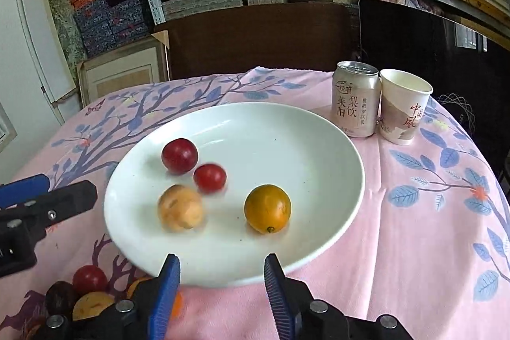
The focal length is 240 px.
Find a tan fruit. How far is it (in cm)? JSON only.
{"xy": [180, 207], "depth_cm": 19.0}
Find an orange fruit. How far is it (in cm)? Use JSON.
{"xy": [267, 209], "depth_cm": 17.6}
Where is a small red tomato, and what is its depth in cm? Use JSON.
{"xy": [210, 178], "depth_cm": 22.7}
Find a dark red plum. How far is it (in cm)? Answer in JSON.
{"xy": [179, 155], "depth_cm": 24.8}
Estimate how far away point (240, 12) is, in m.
0.799
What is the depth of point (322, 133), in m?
0.249
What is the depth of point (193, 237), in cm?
20.9
